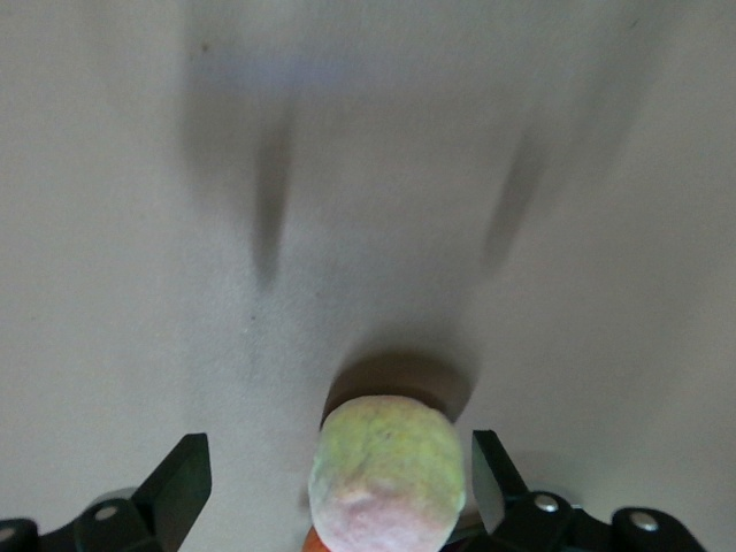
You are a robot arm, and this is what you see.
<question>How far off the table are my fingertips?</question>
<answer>48 mm</answer>
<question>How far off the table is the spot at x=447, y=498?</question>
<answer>55 mm</answer>
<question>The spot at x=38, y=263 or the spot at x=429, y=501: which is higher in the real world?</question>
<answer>the spot at x=429, y=501</answer>
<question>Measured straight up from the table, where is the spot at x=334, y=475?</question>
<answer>47 mm</answer>
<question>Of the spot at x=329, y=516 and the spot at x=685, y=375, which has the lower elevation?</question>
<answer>the spot at x=685, y=375</answer>
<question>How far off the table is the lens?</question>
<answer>161 mm</answer>
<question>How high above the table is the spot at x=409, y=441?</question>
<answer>40 mm</answer>
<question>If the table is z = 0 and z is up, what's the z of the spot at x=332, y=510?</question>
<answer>56 mm</answer>
